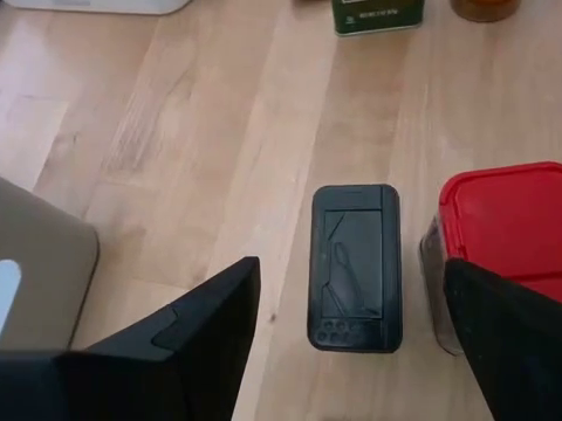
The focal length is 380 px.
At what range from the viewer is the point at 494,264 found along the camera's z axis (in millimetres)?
114

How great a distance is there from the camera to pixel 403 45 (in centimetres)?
24.1

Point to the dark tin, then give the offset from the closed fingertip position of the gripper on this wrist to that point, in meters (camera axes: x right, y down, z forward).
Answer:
[356, 268], offset (0.005, -0.001, 0.017)

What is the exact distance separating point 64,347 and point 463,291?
0.731 feet

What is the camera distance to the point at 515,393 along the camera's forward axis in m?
0.070

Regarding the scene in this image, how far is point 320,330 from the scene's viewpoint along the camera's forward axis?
12.1cm

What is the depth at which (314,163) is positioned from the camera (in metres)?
0.230

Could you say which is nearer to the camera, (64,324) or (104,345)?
(104,345)

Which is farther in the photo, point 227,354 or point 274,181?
point 274,181

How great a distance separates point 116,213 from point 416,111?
199mm

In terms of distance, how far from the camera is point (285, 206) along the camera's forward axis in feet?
0.742

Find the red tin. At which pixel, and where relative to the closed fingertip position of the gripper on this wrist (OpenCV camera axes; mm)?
[530,239], offset (59, -11, 6)

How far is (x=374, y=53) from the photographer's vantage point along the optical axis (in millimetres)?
244

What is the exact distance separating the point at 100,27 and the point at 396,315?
31.5cm

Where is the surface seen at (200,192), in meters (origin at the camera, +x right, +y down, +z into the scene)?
(-0.049, -0.011, 0.243)

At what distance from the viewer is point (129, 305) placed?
0.230 metres

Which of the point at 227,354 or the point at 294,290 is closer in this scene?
the point at 227,354

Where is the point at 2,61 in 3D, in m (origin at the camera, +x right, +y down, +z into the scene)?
(-0.220, -0.119, 0.322)
